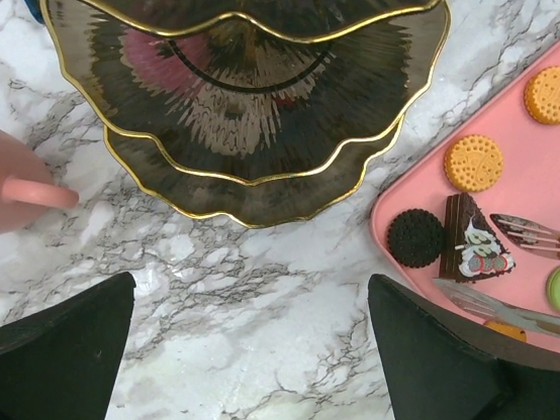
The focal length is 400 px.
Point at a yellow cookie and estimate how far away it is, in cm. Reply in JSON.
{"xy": [474, 158], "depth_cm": 32.9}
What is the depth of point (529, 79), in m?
0.340
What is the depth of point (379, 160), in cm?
34.0
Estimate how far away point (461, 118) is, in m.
0.343
